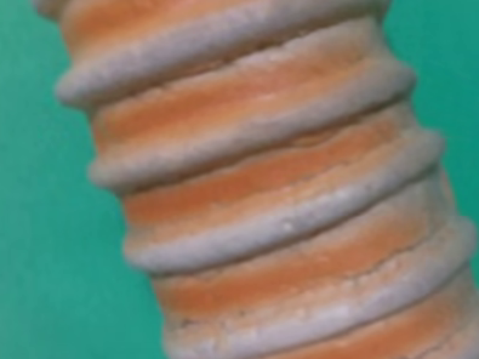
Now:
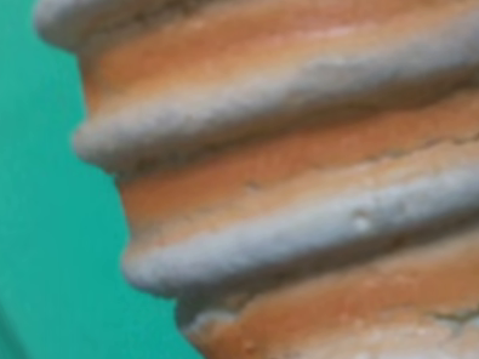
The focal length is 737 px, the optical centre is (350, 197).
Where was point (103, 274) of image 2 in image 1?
out of view
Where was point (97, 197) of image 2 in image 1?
out of view
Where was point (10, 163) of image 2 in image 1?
out of view
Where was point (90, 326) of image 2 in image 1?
out of view
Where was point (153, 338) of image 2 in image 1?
out of view
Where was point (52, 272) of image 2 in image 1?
out of view
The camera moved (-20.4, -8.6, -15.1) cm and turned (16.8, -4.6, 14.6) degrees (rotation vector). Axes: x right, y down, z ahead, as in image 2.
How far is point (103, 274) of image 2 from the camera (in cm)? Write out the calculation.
Match in image 1: out of view, so can't triangulate
Depth ≈ 29.8 cm
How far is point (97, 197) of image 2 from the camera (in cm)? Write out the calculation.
Match in image 1: out of view, so can't triangulate
Depth ≈ 30.0 cm
